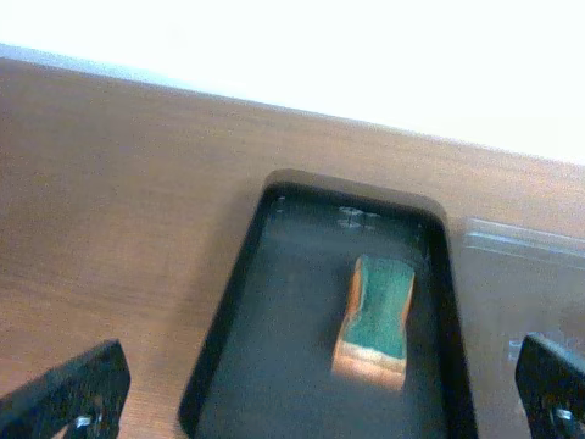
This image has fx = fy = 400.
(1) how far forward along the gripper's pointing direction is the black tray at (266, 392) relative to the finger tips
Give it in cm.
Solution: About 13.0 centimetres
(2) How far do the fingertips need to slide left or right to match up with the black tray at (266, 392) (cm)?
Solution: Left 4.2 centimetres
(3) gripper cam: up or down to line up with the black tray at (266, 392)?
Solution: Down
